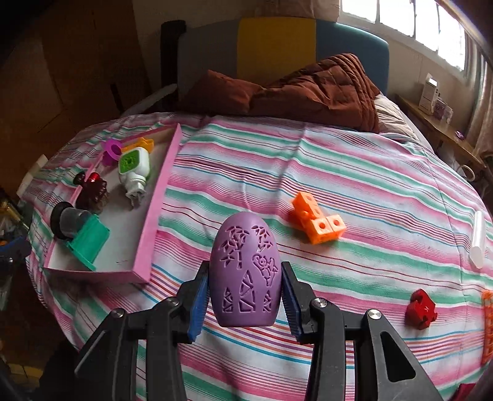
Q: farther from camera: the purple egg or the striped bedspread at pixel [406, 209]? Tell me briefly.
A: Probably the striped bedspread.
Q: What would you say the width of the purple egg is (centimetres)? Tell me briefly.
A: About 4.0 centimeters.
